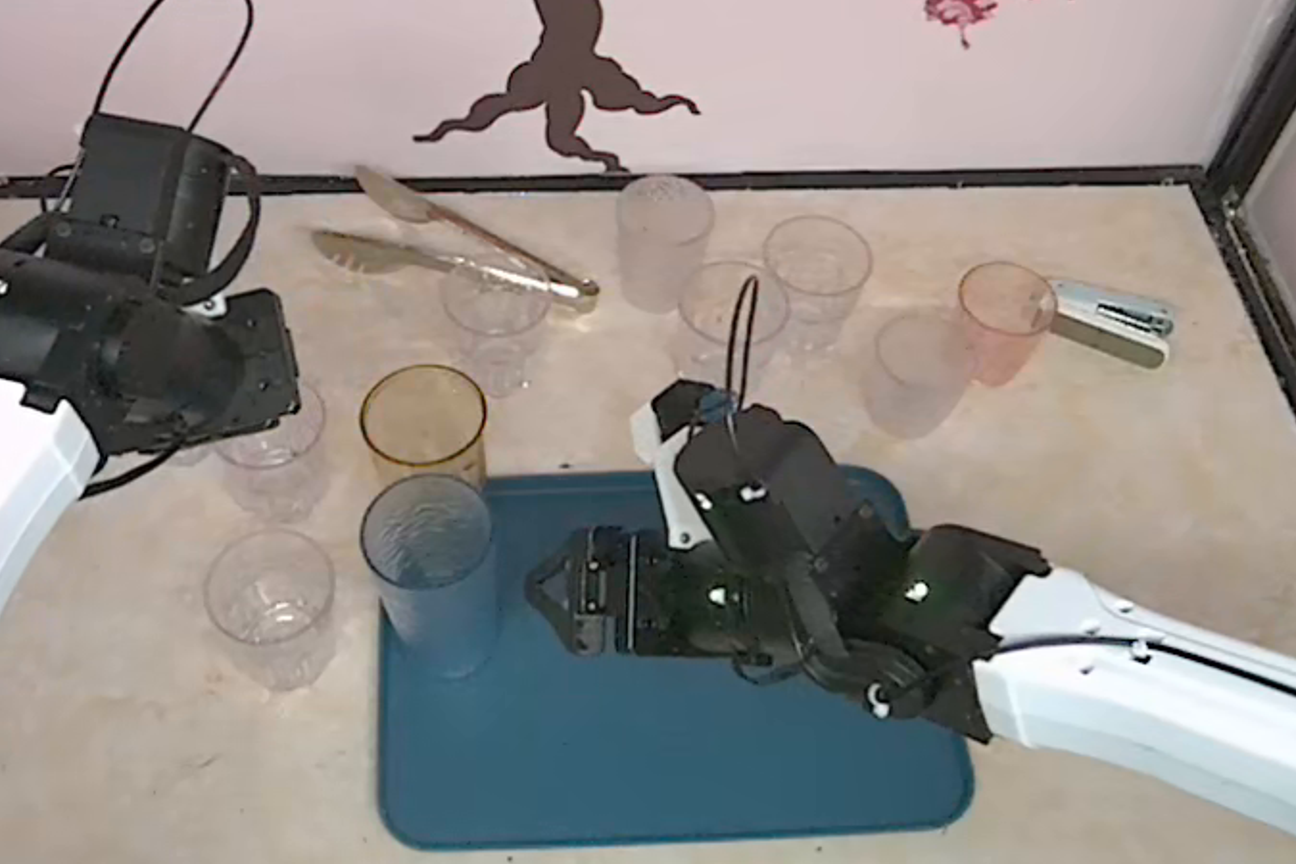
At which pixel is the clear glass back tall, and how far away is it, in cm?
(665, 223), 111.9 cm
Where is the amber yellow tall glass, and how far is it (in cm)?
(417, 415), 91.9 cm
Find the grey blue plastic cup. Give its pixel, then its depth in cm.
(427, 538), 91.0 cm
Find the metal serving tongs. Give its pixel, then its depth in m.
(371, 254), 1.169 m
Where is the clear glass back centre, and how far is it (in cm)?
(500, 323), 112.0 cm
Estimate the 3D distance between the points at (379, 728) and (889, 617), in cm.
42.4
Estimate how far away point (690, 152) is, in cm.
126.0
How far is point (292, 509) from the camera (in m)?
1.034
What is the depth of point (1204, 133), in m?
1.255
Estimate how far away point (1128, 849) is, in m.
0.872
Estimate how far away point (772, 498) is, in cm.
61.8
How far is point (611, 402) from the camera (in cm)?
109.3
